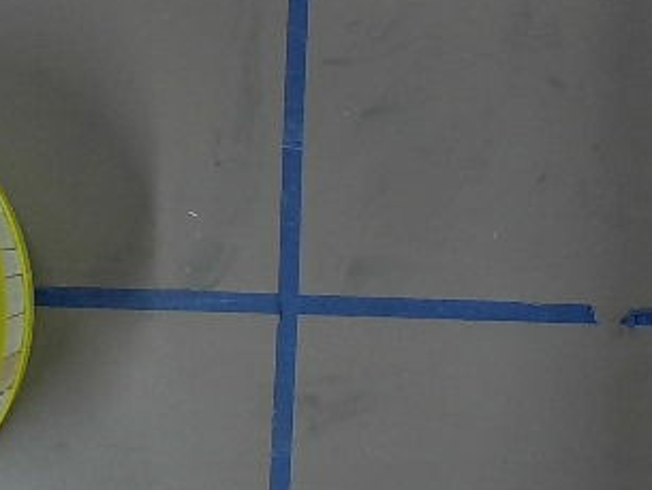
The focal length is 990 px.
The camera is separated from the surface at [640, 337] by 19.6 in.
The surface at [39, 204] is at a depth of 18.6 in.
The estimated depth of the surface at [479, 118] from the camera is 19.2 in.
